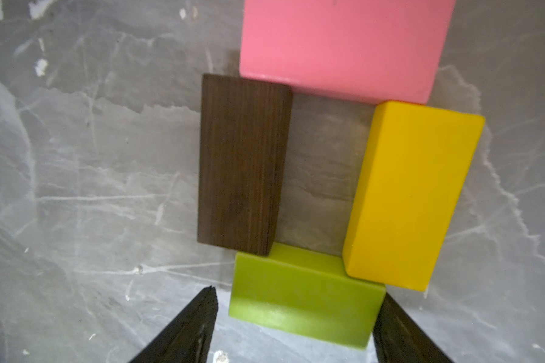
sideways offset of the green block from fingertips:
0.5 cm to the right
the green block depth estimate:
7.7 cm
